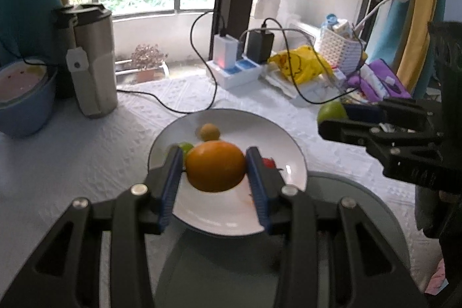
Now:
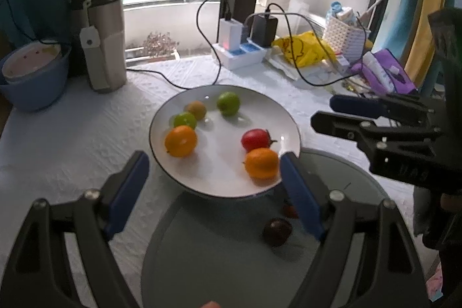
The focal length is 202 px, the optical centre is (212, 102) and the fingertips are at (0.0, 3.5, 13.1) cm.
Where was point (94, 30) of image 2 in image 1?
[82, 52]
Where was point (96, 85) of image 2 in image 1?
[86, 111]
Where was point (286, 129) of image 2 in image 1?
[290, 155]
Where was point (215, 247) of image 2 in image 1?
[225, 282]
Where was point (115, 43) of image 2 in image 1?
[105, 65]
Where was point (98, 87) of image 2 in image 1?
[89, 113]
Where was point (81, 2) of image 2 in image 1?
[67, 20]
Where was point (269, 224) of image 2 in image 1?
[278, 254]
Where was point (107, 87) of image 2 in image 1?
[99, 112]
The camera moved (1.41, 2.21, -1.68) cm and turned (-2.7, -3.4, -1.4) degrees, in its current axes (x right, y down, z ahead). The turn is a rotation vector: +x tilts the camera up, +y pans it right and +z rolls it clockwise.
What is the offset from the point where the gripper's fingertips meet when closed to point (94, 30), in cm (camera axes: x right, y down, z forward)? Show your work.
Same point in image 1: (82, 52)
Lens distortion: too large to triangulate
Estimated depth: about 22.5 cm
Right of the camera: about -15.8 cm
Down from the camera: about -9.6 cm
From the fingertips = (right, down, depth) - fingertips = (-15.8, -9.6, 22.5) - (0.0, 3.5, 13.1) = (-15.8, -13.1, 9.4) cm
Between the fingers? no
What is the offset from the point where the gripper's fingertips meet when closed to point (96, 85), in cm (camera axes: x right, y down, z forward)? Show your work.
Same point in image 1: (86, 111)
Lens distortion: too large to triangulate
Estimated depth: about 27.1 cm
Right of the camera: about -17.7 cm
Down from the camera: about -2.5 cm
From the fingertips = (right, down, depth) - fingertips = (-17.7, -2.5, 27.1) - (0.0, 3.5, 13.1) = (-17.7, -6.0, 14.0) cm
Between the fingers? no
